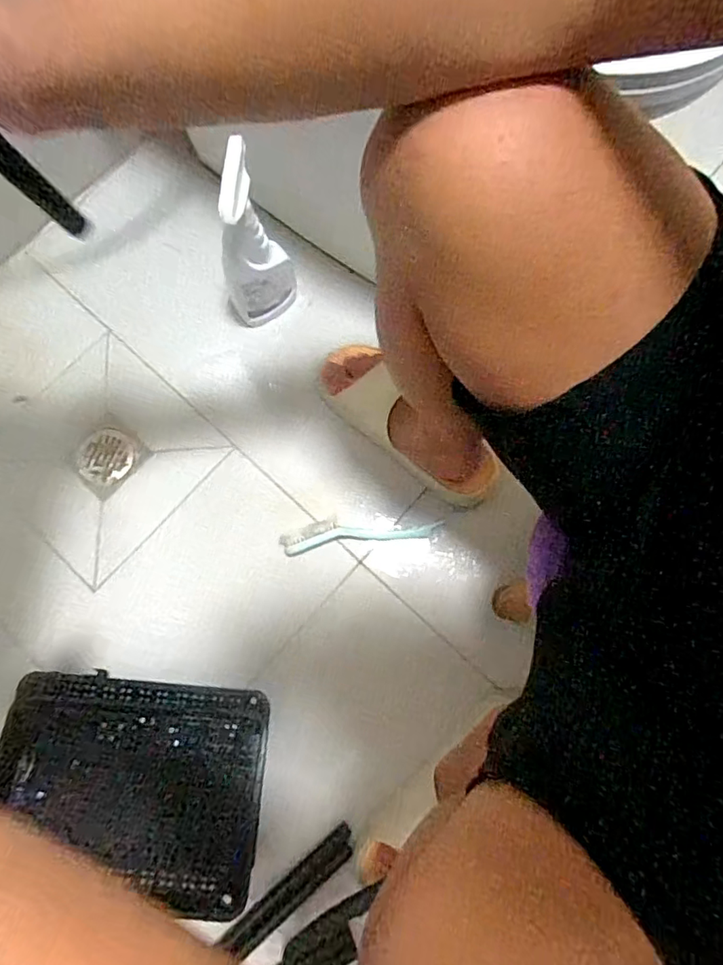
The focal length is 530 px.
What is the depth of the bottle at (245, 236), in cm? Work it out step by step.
Endpoints: (234, 134), (267, 322)
Actual size ≈ 24.3 cm
Size in pixels = √((267 - 234)² + (322 - 134)²) = 191 px
Distance = focal length · actual size / size in pixels = 530 · 24.3 / 191 = 67.4 cm
